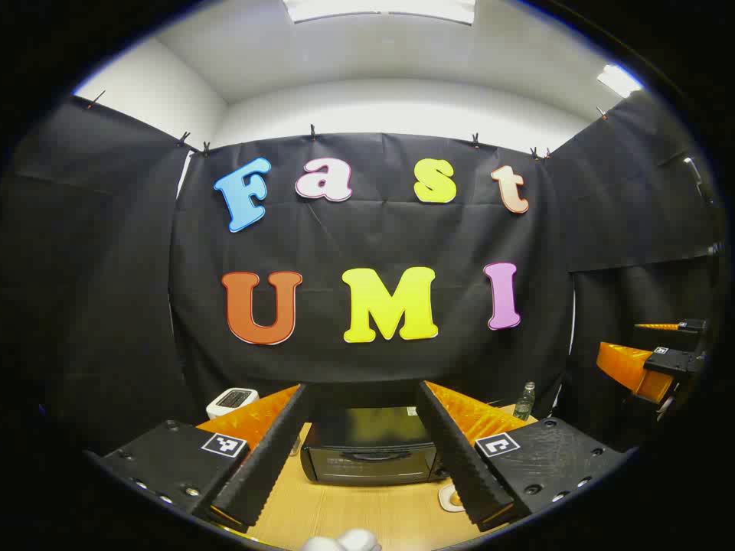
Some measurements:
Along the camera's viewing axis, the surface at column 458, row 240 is 83.3 centimeters out.
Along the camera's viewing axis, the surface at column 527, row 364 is 77.4 centimeters out.
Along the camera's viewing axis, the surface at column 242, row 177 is 82.3 centimeters out.
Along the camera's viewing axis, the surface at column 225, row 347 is 73.3 centimeters out.
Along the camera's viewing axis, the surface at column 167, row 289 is 67.7 centimeters out.
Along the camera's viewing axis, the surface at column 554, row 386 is 65.8 centimeters out.
